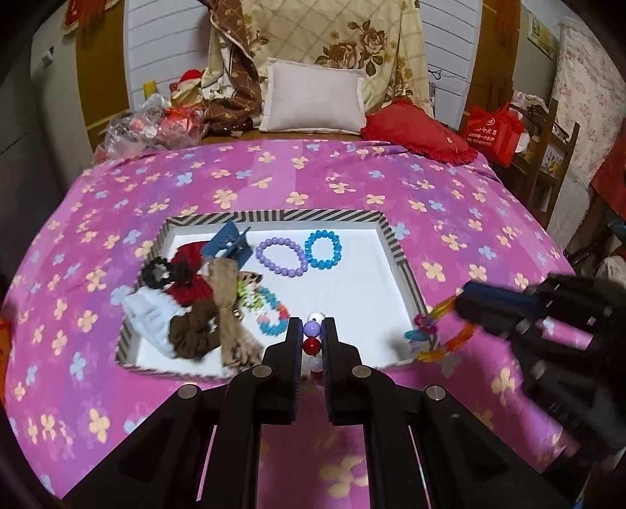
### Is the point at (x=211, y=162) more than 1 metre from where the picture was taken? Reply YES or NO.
NO.

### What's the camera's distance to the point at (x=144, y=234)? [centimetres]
Approx. 34.0 centimetres.

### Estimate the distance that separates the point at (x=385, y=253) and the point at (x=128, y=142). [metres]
Approx. 0.866 metres.

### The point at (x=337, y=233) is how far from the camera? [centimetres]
Approx. 35.7 centimetres.

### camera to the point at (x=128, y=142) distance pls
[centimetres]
Approx. 56.2 centimetres.

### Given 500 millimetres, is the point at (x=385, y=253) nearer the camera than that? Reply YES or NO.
YES.

